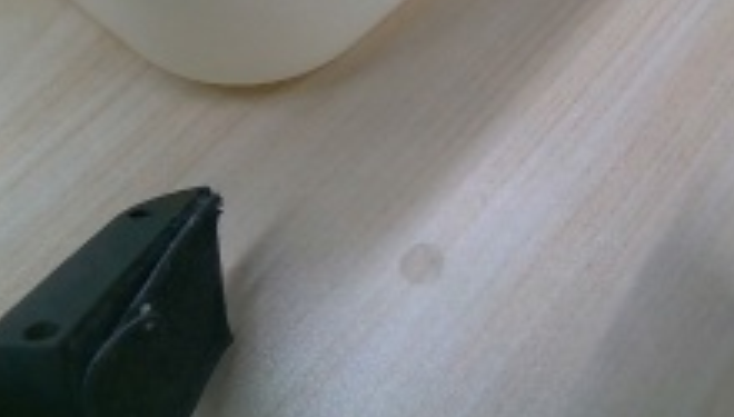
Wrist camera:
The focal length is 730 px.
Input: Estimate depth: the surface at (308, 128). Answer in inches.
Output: About 4.7 in.
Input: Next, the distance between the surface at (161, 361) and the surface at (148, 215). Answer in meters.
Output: About 0.017 m.
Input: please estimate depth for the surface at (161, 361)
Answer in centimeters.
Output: About 7.8 cm.
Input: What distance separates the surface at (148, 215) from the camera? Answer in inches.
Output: About 3.3 in.
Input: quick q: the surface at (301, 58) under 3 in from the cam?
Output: Nope.
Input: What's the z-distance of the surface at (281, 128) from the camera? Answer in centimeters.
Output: About 12.0 cm.
